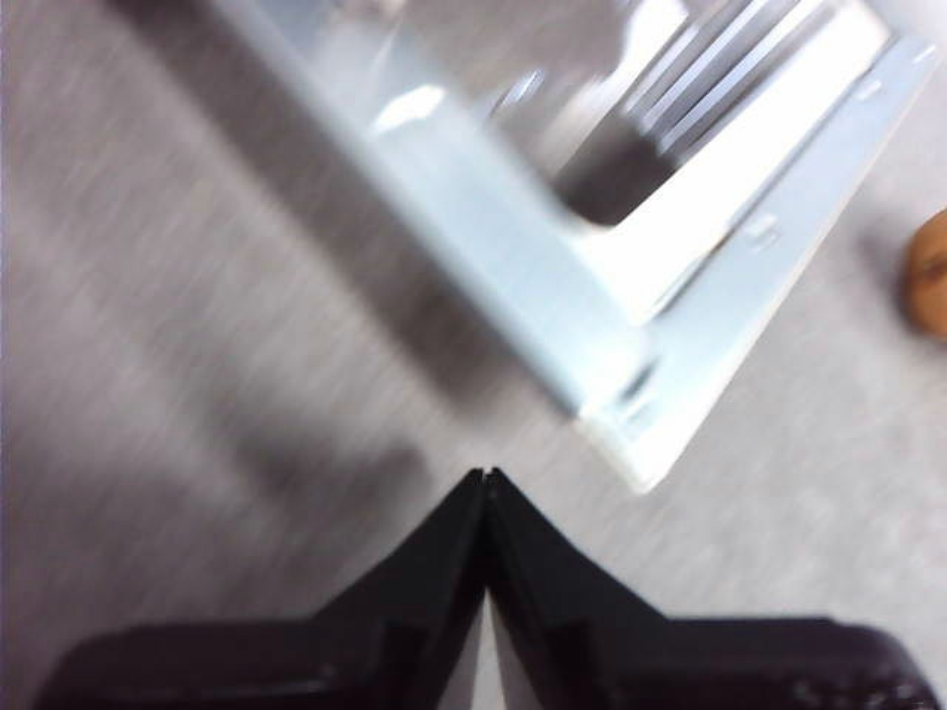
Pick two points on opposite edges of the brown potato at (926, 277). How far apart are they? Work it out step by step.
Actual size ≈ 4.6 cm
Opposite edges: (926, 222), (926, 330)
Size in the image = 330 − 222 = 108 px
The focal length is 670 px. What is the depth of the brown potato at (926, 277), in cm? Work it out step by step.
Distance from the camera = focal length × actual size ÷ size in the image = 670 × 4.6 ÷ 108 = 28.5 cm
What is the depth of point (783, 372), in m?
0.238
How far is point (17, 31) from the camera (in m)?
0.147
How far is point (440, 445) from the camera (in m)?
0.159
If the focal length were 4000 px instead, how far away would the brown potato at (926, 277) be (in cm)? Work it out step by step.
Distance from the camera = focal length × actual size ÷ size in the image = 4000 × 4.6 ÷ 108 = 170.4 cm
